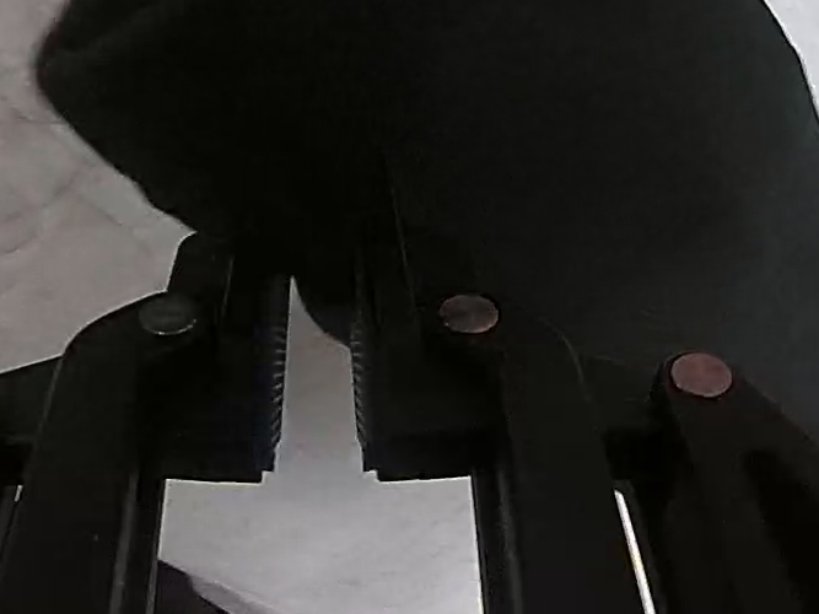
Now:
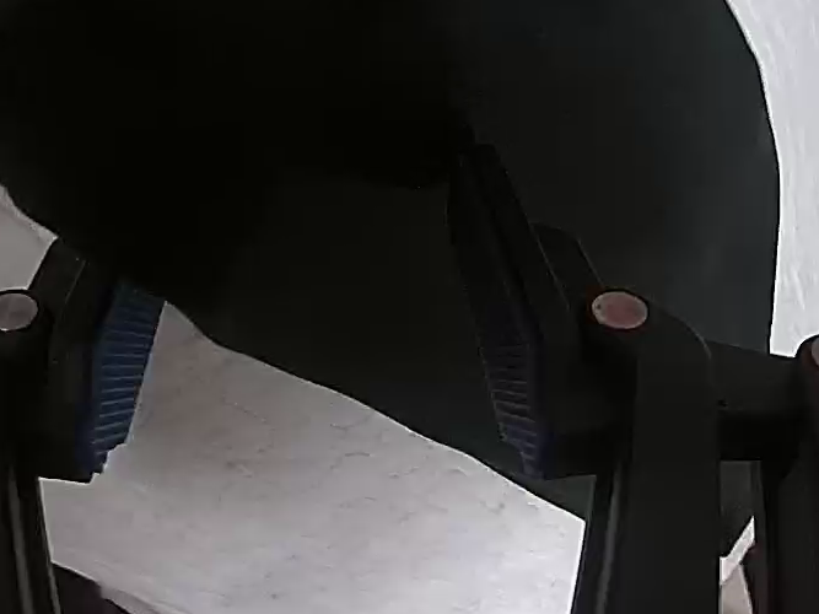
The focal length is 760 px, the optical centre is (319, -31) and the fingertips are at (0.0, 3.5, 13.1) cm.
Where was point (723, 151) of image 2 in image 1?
[771, 150]
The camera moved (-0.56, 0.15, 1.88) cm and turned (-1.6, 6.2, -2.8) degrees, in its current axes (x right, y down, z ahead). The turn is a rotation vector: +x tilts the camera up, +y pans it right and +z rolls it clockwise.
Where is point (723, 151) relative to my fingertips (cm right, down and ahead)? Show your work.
Match in image 1: (771, 150)
Lens distortion: too large to triangulate
Estimated depth ≈ 22.4 cm
Right of the camera ≈ 13.6 cm
Down from the camera ≈ 6.1 cm
From the fingertips = (right, down, depth) - fingertips = (13.6, 6.1, 22.4) - (0.0, 3.5, 13.1) = (13.6, 2.6, 9.3) cm
Between the fingers? no
